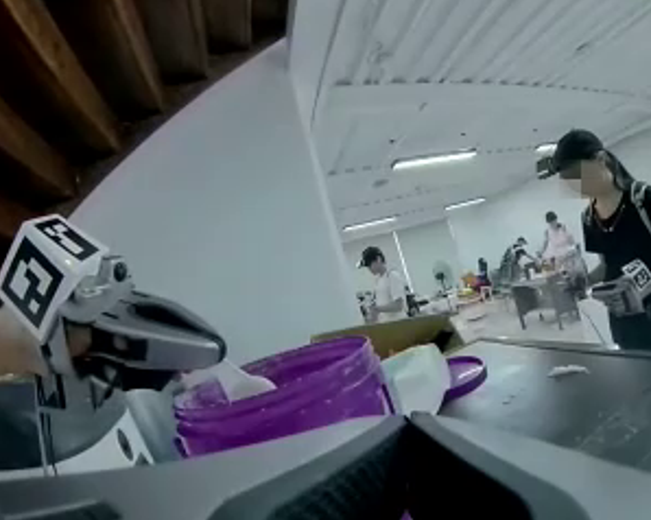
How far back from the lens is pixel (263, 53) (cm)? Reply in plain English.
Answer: The range from the camera to pixel (263, 53) is 174.9 centimeters.
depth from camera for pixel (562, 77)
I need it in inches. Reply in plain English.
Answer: Relative to the camera, pixel (562, 77) sits at a depth of 104.5 inches.
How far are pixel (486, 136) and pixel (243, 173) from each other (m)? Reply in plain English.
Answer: The 3D distance between pixel (486, 136) and pixel (243, 173) comes to 3.428 meters.
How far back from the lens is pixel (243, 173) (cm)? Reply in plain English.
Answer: Measured from the camera, pixel (243, 173) is 168.5 centimeters away.
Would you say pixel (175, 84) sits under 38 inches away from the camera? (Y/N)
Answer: N
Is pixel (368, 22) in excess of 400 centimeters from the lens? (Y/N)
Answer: N
